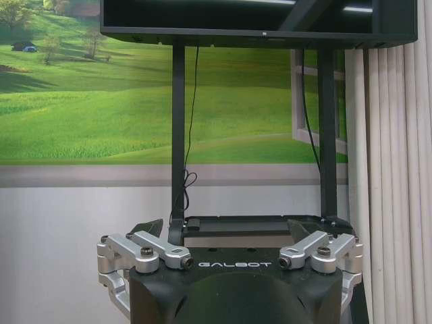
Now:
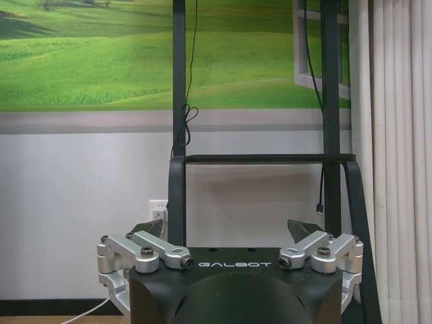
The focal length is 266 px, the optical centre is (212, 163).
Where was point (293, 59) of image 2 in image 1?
[291, 113]
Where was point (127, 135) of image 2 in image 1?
[126, 189]
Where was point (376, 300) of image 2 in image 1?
out of view
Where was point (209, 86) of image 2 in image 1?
[208, 140]
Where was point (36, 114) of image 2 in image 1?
[35, 167]
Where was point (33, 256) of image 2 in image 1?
[28, 312]
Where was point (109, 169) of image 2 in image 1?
[107, 223]
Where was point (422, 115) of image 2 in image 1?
[418, 177]
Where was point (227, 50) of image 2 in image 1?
[225, 105]
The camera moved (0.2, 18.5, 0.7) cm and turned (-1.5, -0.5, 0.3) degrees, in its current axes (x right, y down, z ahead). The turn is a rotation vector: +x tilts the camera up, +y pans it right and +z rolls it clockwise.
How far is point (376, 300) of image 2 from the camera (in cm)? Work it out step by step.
In image 1: out of view, so can't triangulate
Estimated depth ≈ 71.1 cm
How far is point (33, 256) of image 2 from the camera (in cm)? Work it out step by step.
In image 1: (28, 312)
Lens distortion: small
Without the rotation = (28, 312) rotated by (1.5, 0.5, -0.3) degrees = (35, 303)
Shift in y = 303 - 256 = 47 px
Pixels from centre = 303 - 163 = 140 px
Depth = (focal length · move down - pixels from centre · move ahead) / shift = (266 · 18.5 - 140 · 0.7) / 47 = (4921 - 98) / 47 = 4823 / 47 = 102.6 cm
